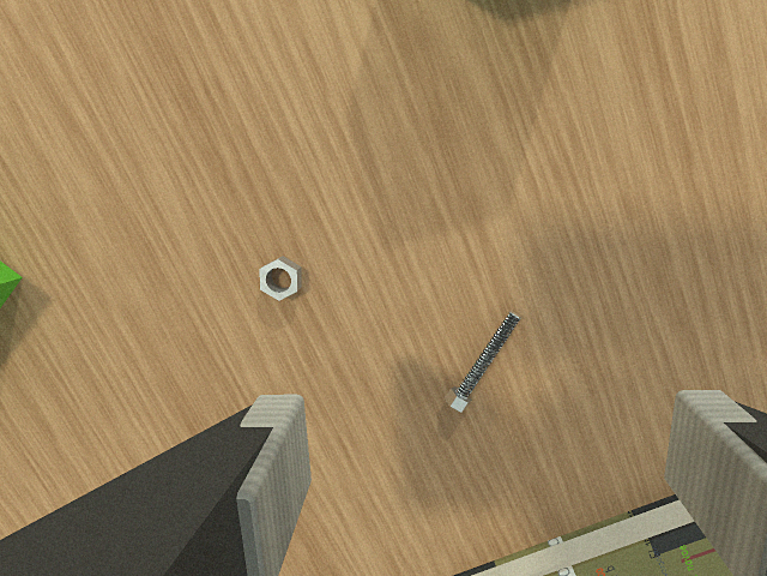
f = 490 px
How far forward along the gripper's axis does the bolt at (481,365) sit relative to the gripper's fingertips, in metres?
0.047 metres

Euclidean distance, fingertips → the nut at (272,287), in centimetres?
7.2 centimetres

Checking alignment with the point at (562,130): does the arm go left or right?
right

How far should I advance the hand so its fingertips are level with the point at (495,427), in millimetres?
51 millimetres

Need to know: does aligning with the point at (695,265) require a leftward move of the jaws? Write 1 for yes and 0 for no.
0

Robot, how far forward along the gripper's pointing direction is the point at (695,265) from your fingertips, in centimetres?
5.3 centimetres

